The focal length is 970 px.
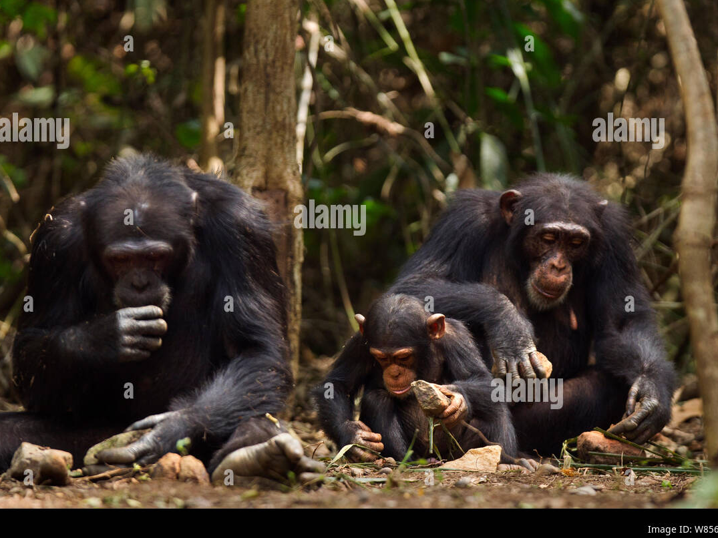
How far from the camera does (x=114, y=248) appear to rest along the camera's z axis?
5.74m

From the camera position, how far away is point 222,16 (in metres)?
9.58

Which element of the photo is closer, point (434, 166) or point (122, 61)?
point (434, 166)

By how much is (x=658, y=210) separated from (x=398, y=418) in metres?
3.62

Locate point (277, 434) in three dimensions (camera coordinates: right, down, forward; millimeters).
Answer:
(-452, 917, 5380)

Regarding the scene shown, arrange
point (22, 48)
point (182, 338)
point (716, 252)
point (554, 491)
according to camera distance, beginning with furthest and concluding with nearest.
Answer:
point (22, 48) > point (716, 252) > point (182, 338) > point (554, 491)

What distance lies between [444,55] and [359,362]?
14.5 ft

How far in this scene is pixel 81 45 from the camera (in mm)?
12326

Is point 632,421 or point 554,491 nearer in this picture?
point 554,491

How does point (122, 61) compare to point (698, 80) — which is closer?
point (698, 80)

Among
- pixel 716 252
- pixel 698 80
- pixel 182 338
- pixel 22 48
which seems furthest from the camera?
pixel 22 48

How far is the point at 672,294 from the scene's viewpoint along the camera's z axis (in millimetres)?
12289

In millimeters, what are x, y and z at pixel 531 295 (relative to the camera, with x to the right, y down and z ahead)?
(1284, 196, 7270)

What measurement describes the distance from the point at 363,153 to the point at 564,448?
6943 millimetres

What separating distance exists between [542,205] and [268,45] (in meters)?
2.37

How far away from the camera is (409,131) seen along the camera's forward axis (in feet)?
33.0

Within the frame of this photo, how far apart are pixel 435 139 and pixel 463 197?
3.47 metres

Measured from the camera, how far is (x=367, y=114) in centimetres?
970

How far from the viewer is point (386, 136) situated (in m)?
11.6

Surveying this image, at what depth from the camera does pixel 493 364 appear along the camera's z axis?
6.93 metres

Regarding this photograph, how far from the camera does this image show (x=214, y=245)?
6.22 m

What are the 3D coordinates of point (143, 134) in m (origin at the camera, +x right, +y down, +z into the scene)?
(-2.68, -1.68, 11.98)

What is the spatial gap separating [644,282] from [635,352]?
201cm
